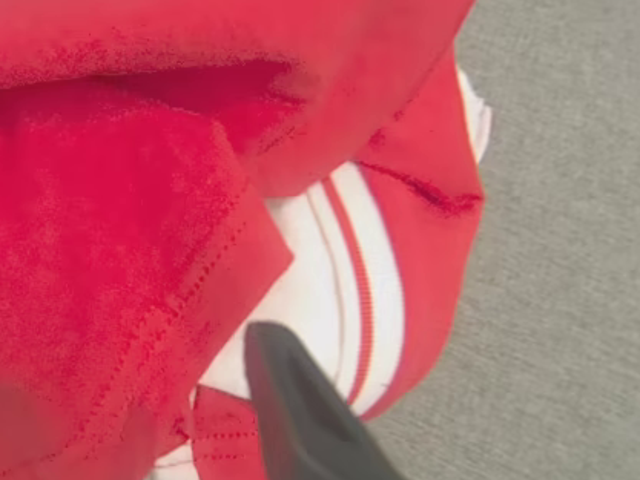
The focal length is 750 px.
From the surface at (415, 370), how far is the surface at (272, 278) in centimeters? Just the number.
6.3
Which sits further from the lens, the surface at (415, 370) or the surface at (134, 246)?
surface at (415, 370)
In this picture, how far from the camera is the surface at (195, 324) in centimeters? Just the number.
15.3
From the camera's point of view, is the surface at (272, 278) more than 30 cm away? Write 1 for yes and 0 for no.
0
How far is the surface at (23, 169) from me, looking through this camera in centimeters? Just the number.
13.8
